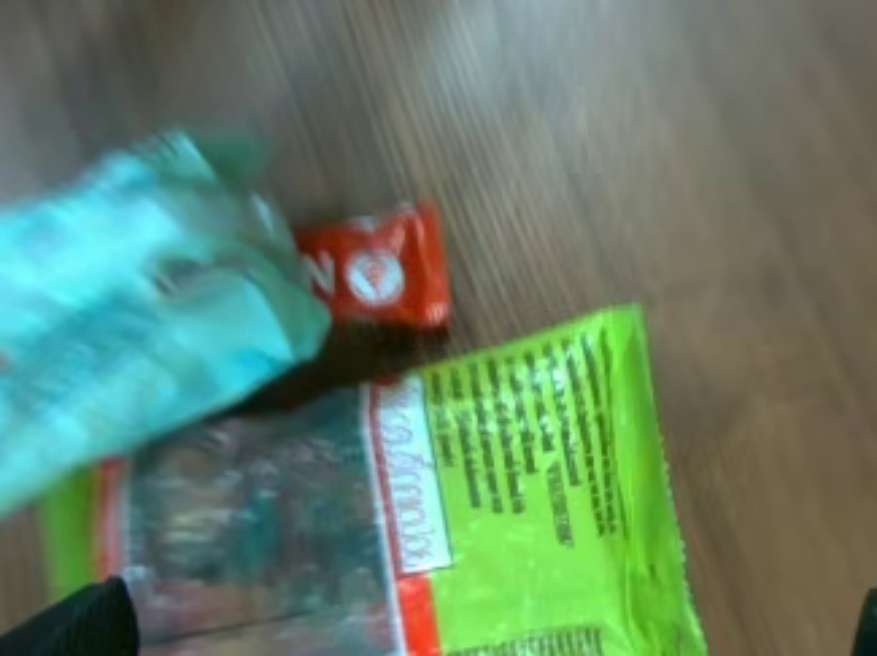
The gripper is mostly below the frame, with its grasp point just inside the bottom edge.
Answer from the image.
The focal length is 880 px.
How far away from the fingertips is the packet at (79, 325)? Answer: 0.152 metres
